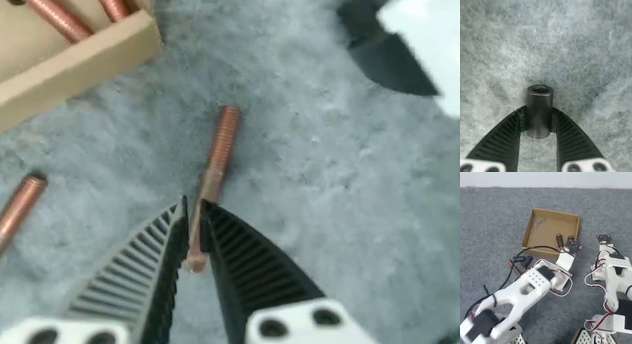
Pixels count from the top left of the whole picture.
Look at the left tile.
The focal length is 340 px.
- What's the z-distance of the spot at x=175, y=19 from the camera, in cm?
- Approximately 15.4 cm.
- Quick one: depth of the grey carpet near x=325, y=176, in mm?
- Approximately 164 mm.
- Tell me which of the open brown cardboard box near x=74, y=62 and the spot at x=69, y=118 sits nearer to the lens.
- The open brown cardboard box near x=74, y=62.
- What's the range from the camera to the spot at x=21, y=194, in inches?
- Approximately 6.0 in.
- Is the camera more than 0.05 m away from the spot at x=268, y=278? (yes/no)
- Yes.
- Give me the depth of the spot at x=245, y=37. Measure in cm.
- Approximately 15.6 cm.
